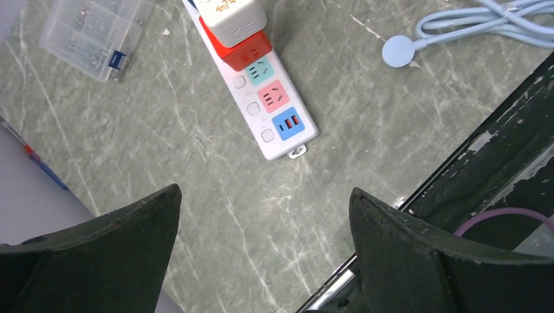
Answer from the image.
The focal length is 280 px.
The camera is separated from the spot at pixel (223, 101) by 16.7 inches.
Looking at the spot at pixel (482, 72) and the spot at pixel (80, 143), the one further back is the spot at pixel (80, 143).
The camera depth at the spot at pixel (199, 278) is 17.6 inches.
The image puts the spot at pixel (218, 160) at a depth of 16.9 inches.
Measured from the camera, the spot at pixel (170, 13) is 17.3 inches away.
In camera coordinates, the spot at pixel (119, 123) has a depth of 18.4 inches.
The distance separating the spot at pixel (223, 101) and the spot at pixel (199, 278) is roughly 11.0 inches.
